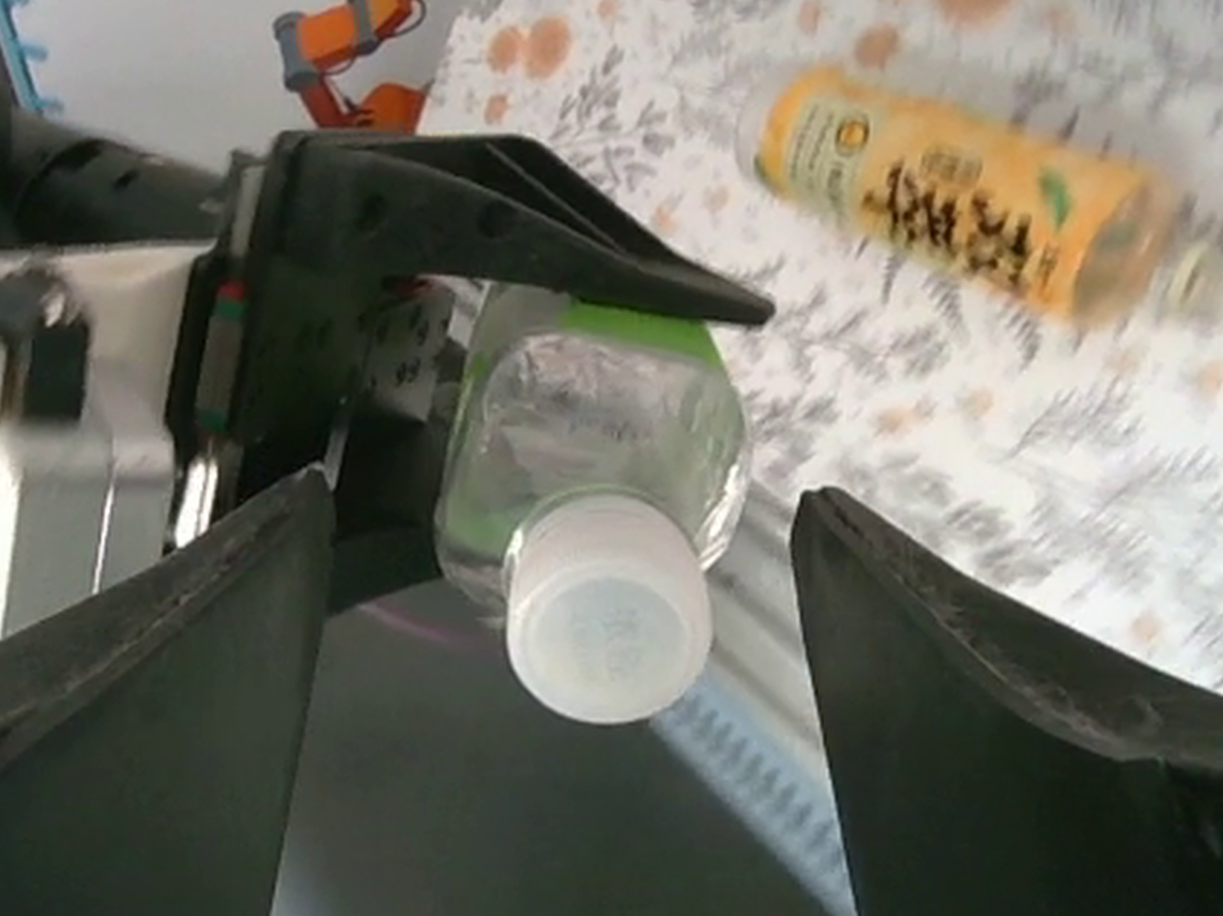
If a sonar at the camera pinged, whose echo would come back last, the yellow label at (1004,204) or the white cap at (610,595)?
the yellow label
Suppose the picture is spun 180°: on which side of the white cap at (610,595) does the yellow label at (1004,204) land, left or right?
left
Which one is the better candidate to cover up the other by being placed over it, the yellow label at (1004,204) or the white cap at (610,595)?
the yellow label
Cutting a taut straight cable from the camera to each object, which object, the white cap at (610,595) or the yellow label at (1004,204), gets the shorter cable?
the white cap
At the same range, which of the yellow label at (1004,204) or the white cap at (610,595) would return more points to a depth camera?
the yellow label
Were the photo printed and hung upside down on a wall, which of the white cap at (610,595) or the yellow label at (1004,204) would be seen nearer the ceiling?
the white cap
